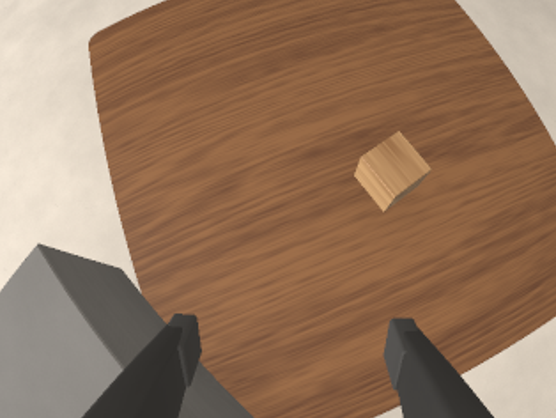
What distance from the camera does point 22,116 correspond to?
271 millimetres

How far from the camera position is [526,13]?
0.887 feet

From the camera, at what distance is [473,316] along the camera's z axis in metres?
0.201

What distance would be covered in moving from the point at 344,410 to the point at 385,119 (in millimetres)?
188

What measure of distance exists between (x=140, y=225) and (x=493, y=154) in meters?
0.246

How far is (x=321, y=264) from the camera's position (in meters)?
0.217

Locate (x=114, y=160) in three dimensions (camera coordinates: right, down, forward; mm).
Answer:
(-117, -36, 248)

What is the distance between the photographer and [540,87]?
9.66 inches

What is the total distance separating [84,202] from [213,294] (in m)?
0.117

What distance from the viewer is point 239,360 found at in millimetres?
205

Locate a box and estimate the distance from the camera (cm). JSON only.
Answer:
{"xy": [52, 381], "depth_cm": 12.4}

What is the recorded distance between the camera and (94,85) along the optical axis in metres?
0.269

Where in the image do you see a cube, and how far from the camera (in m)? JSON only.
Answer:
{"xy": [392, 170], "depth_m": 0.200}

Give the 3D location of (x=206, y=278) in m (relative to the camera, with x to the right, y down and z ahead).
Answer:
(-0.044, 0.042, 0.220)

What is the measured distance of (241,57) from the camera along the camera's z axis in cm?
26.4
